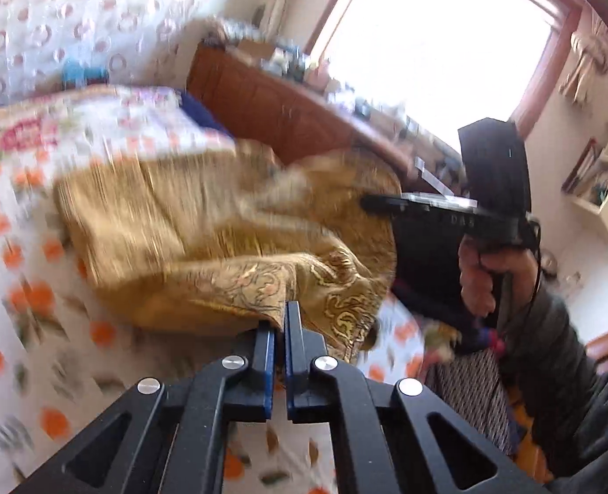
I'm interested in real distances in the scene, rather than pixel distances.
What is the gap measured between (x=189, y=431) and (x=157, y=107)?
128.0 centimetres

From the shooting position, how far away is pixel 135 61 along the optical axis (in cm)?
126.3

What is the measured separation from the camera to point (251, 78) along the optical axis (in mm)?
1396

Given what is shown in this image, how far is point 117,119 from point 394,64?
5.113ft

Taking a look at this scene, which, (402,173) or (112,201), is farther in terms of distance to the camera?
(402,173)

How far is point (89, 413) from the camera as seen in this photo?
104 mm

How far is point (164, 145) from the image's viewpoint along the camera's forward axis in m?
0.79

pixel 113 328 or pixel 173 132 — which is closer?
pixel 113 328

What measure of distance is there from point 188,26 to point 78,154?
1530mm

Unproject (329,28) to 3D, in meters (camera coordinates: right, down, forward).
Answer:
(0.214, -1.506, 1.432)

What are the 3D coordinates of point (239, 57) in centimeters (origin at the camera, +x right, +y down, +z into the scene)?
(-38.4, -121.0, 139.8)

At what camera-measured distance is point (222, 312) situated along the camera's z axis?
119 millimetres

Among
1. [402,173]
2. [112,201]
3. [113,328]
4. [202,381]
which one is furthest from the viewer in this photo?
[402,173]

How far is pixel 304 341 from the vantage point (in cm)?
9.5

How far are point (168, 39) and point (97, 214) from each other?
1962 millimetres

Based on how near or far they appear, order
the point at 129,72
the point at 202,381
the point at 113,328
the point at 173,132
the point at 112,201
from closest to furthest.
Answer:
the point at 202,381 → the point at 113,328 → the point at 112,201 → the point at 173,132 → the point at 129,72

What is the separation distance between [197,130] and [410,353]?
41.48 inches

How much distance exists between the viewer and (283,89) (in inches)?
51.69

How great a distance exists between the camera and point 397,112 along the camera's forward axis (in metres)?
1.43

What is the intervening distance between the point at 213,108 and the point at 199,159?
1.66 meters

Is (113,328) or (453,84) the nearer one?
(113,328)

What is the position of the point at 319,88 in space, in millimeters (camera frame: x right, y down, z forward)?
(111, -955, 1457)

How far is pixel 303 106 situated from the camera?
1288 millimetres
